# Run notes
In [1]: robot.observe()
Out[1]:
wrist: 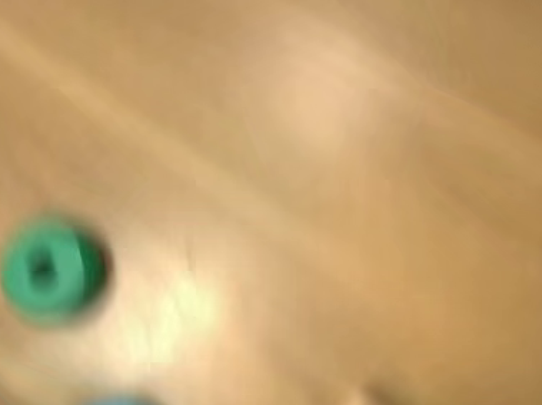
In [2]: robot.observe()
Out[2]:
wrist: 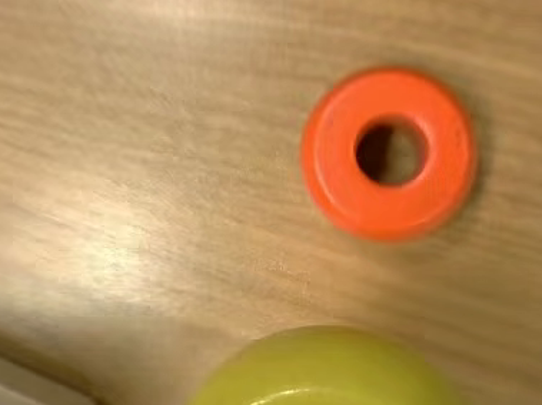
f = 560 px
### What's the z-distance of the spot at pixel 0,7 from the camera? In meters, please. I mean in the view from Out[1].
The spot at pixel 0,7 sits 0.366 m from the camera.

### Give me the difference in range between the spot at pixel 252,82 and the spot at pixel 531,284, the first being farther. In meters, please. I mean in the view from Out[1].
The extra depth of the spot at pixel 252,82 over the spot at pixel 531,284 is 0.048 m.

